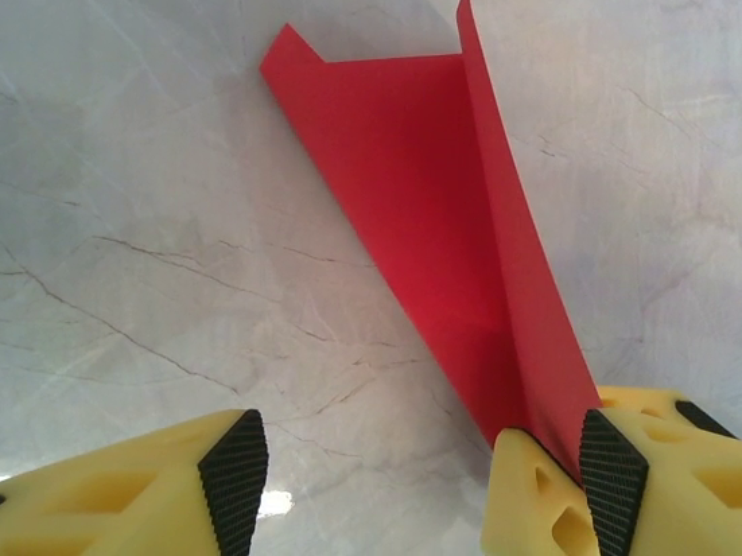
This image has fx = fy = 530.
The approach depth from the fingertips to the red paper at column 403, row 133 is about 93 mm.
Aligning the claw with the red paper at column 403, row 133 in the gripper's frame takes 5 mm left and 29 mm up.
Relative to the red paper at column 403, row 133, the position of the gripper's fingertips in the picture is lower.
